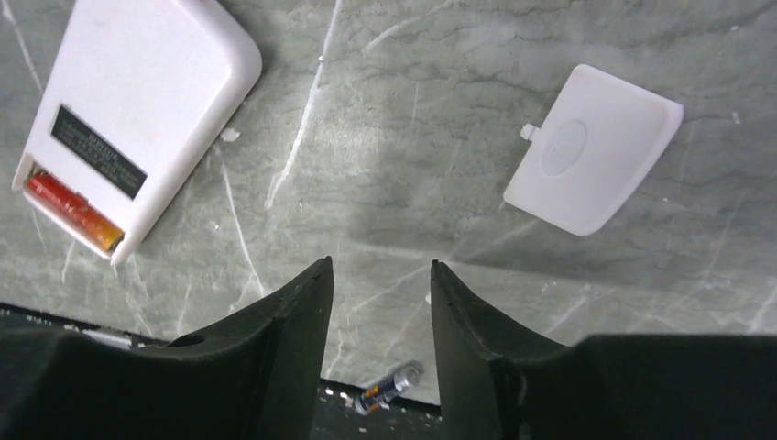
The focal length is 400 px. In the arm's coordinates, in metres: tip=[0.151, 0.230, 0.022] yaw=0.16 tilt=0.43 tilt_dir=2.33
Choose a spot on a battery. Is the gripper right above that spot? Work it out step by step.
Battery: at (400, 380)
Going straight down, the gripper lands at: (391, 245)
Error right in the picture ≈ 0.004 m
Error up in the picture ≈ -0.083 m
Picture right, in the arm's axes = (cos(yaw), sin(yaw)) = (cos(0.16), sin(0.16)) = (0.987, 0.159)
Picture up, in the arm's axes = (-sin(yaw), cos(yaw)) = (-0.159, 0.987)
Move = error right × picture right + error up × picture up = 0.004 × (0.987, 0.159) + (-0.083) × (-0.159, 0.987) = (0.017, -0.081) m
Target = tip + move = (0.151, 0.230) + (0.017, -0.081) = (0.168, 0.149) m
Distance to move = √(0.017² + (-0.081)²) = 0.083 m
Lined up (within 0.02 m)? 0.083 ≥ 0.02, so no
